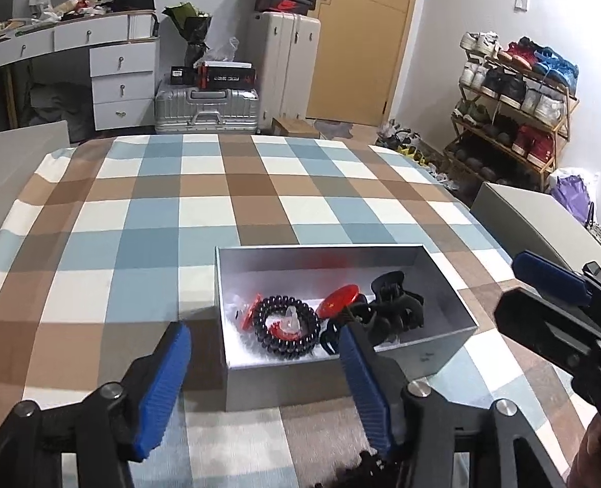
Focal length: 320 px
Query: Quick one: depth of the point at (100, 371)? Give it in mm.
Result: 180 mm.
Query: Quick one: depth of the point at (419, 233)? Give it in mm.
Result: 412 mm.
Query: Quick one: depth of the point at (205, 5)? Give it in mm.
Result: 1452 mm.
Query: Quick one: depth of the point at (273, 89)? Give it in mm.
Result: 1503 mm.
Query: Quick one: depth of the point at (442, 76)? Give it in mm.
Result: 1848 mm.
Query: Quick one: depth of the point at (506, 189)? Give it in mm.
Result: 531 mm.
Query: Guess how far the point at (295, 335) is from the lens. Give it in mm.
Result: 233 mm.
Query: Please determine how far apart the point at (295, 335) and the point at (442, 76) are. Give it in mm.
Result: 2292 mm.
